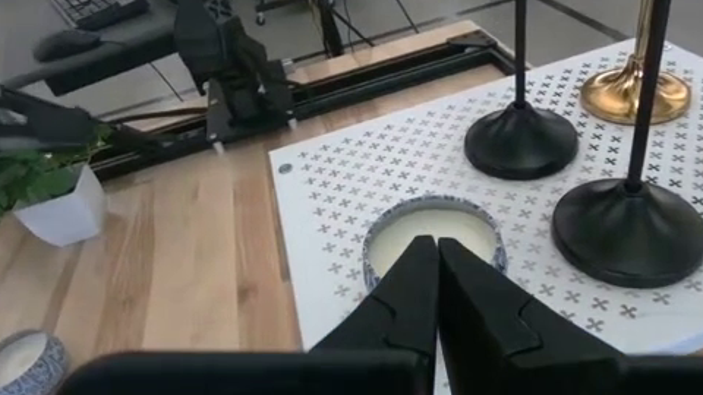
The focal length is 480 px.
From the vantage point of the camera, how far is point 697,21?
7.210ft

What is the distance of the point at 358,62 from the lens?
2.510 feet

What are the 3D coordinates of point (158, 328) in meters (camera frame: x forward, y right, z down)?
(0.452, -0.173, 0.118)

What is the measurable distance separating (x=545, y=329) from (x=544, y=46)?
259.7cm

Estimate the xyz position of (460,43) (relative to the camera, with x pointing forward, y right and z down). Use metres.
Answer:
(0.718, 0.169, -0.239)

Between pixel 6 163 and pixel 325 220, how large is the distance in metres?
0.41

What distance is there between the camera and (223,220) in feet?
1.81

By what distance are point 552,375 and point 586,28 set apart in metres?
2.80

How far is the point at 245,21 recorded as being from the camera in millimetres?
3530

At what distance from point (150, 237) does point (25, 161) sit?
0.14 m

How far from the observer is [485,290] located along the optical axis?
75 millimetres

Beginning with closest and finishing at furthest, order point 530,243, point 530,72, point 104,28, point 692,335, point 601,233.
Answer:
1. point 692,335
2. point 601,233
3. point 530,243
4. point 530,72
5. point 104,28

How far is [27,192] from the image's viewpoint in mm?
508

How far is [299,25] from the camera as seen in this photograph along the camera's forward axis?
10.701 ft

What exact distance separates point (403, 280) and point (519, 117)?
22.0 cm

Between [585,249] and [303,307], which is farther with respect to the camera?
[303,307]

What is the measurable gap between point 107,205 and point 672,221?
601 mm

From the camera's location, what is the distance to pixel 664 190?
0.21 metres

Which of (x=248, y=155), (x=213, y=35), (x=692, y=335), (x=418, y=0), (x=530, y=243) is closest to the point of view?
(x=692, y=335)

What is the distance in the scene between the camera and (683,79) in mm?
304

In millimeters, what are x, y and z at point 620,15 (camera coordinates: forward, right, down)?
(2429, 1457, -988)

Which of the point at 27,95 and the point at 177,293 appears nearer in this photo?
the point at 27,95

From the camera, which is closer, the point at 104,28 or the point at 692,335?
the point at 692,335
